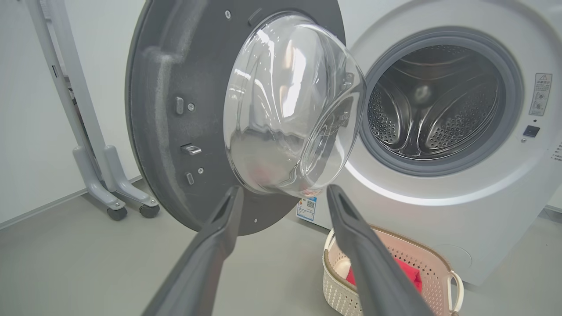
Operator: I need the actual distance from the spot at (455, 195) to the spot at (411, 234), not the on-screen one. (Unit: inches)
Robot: 7.1 inches
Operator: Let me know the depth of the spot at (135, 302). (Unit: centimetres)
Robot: 44.0 centimetres
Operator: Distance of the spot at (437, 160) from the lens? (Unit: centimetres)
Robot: 53.2 centimetres
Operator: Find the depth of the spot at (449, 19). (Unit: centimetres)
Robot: 40.6 centimetres
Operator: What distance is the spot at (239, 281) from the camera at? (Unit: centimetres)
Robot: 52.8 centimetres
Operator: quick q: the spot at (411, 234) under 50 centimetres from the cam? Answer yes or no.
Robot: no
